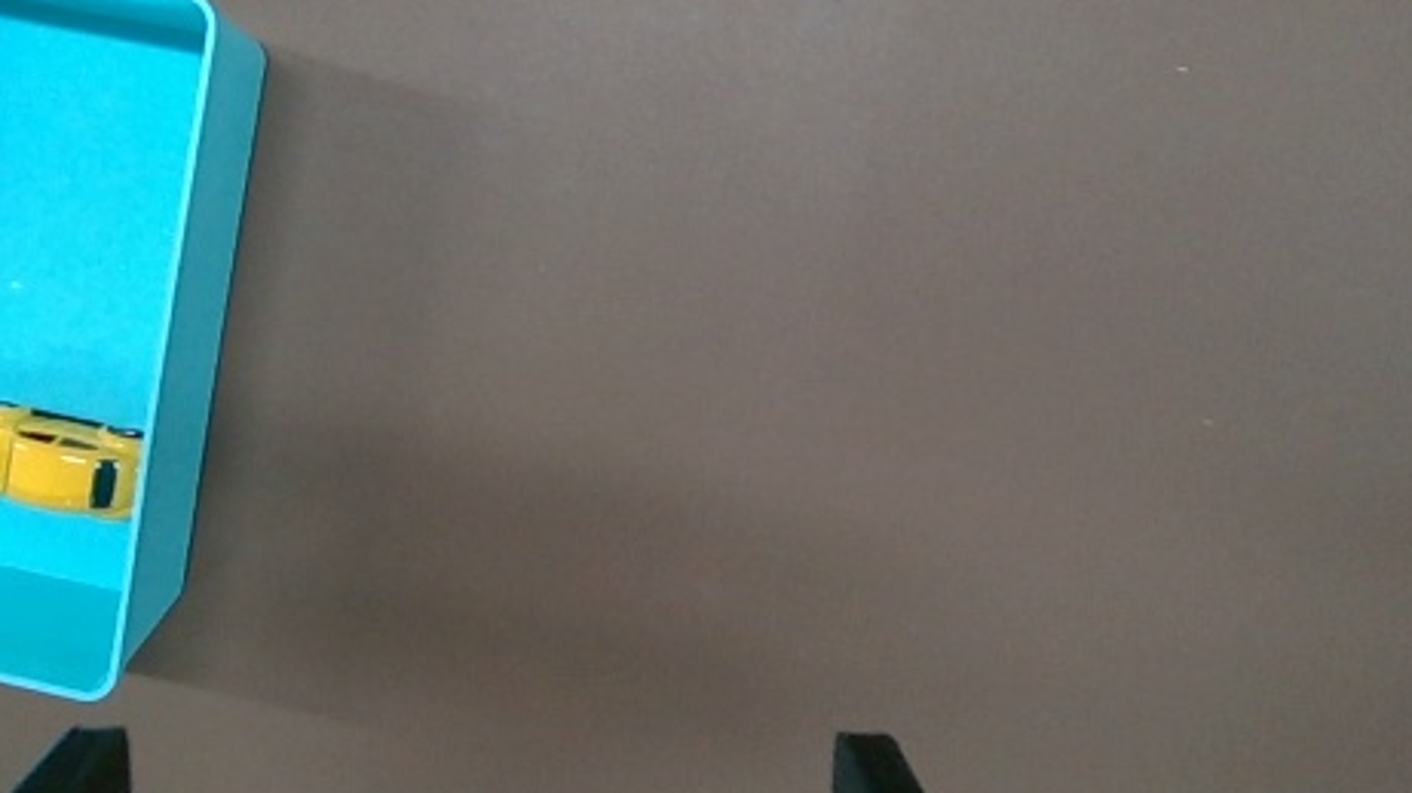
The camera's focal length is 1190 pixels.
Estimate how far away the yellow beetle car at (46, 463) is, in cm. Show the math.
Actual size: about 4.9 cm
Edge pixels: (37, 507), (58, 414)
Size in the image = sqrt((58 - 37)^2 + (507 - 414)^2) = 95 px
Distance from the camera = focal length * actual size / size in the image = 1190 * 4.9 / 95 = 61.4 cm
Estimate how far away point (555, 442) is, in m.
0.615
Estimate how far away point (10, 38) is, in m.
0.608
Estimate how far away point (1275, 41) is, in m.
0.573
